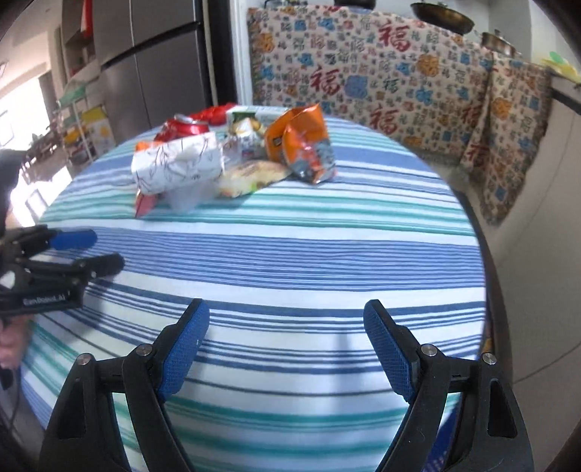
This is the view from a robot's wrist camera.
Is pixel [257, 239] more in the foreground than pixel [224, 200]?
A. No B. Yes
B

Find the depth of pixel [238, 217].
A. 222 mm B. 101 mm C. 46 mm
A

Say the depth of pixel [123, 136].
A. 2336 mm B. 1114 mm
B

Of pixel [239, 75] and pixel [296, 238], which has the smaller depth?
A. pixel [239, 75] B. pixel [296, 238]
B

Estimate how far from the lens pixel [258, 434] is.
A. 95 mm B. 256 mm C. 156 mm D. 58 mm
A

